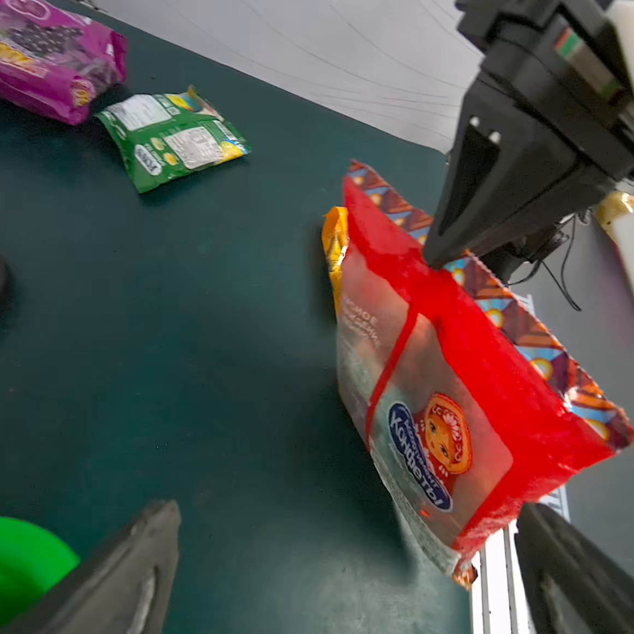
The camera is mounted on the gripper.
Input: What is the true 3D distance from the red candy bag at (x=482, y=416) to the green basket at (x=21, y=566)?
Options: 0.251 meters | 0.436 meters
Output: 0.251 meters
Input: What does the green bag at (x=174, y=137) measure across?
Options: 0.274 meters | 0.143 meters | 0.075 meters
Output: 0.143 meters
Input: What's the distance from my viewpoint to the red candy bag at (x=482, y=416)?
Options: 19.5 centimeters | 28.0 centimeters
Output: 19.5 centimeters
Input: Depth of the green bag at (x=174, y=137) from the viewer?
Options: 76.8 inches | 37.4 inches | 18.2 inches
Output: 18.2 inches
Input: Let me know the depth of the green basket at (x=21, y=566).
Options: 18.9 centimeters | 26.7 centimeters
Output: 18.9 centimeters
